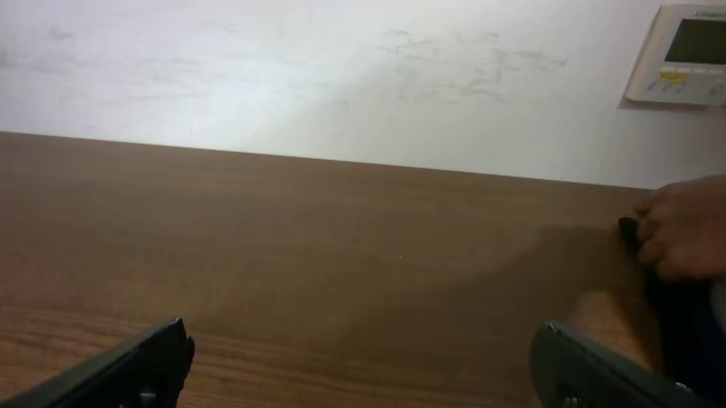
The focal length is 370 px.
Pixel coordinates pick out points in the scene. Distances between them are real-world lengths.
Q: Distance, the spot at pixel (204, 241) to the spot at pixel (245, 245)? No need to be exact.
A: approximately 47 mm
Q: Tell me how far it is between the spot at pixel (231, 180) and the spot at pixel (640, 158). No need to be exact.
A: approximately 643 mm
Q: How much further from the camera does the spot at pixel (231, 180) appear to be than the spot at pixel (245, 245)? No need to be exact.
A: approximately 135 mm
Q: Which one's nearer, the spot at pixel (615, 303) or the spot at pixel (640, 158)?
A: the spot at pixel (615, 303)
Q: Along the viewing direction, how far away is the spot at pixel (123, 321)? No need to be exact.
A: approximately 310 mm
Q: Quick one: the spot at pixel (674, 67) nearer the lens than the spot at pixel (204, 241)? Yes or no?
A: no
